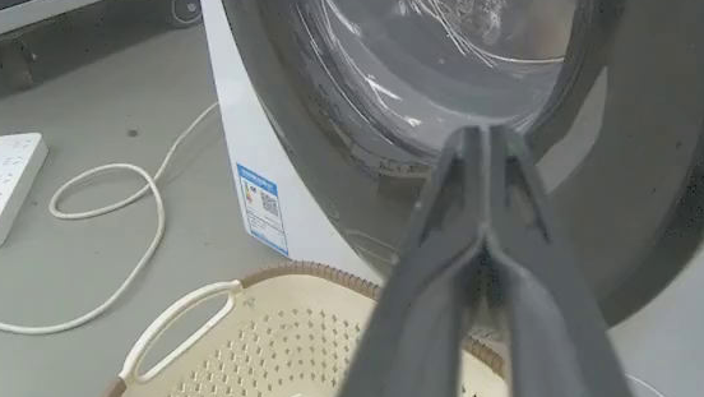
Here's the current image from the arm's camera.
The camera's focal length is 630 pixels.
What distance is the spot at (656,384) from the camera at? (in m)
It's about 0.477 metres away.

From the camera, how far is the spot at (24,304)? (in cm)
That's 82.4 centimetres.

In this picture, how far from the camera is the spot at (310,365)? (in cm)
It's roughly 66.2 centimetres from the lens.

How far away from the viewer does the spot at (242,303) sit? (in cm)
I'd say 60.5 centimetres.

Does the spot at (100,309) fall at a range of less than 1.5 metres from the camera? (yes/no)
yes

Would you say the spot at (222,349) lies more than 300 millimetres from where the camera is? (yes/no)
yes

